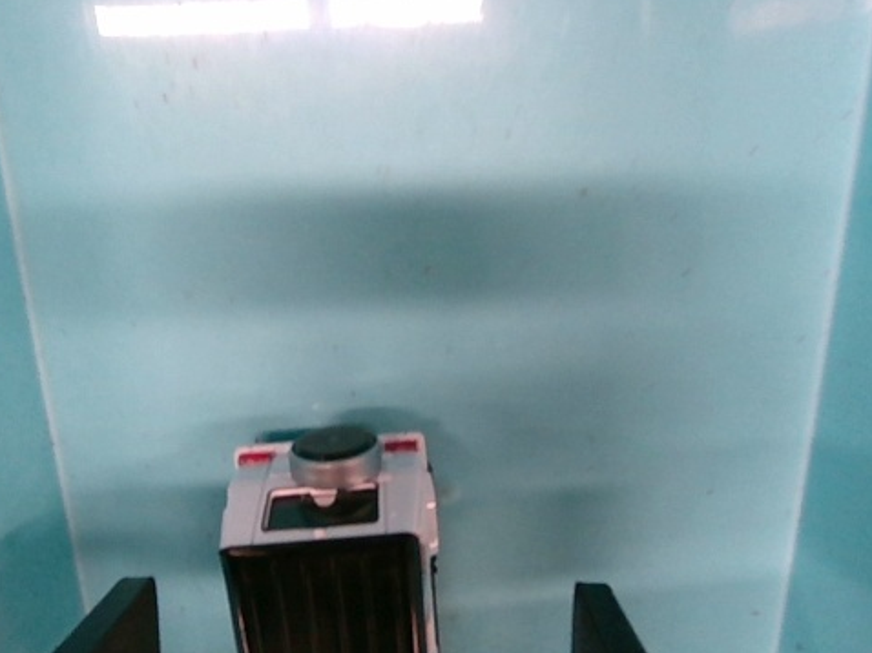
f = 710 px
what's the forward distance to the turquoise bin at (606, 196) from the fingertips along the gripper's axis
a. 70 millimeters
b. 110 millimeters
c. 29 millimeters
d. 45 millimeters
c
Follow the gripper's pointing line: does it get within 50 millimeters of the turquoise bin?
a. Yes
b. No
b
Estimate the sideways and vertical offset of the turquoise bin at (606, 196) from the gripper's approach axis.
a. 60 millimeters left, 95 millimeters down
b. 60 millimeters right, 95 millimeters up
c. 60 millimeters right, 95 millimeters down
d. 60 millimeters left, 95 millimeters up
b
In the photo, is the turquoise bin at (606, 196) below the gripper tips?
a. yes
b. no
b
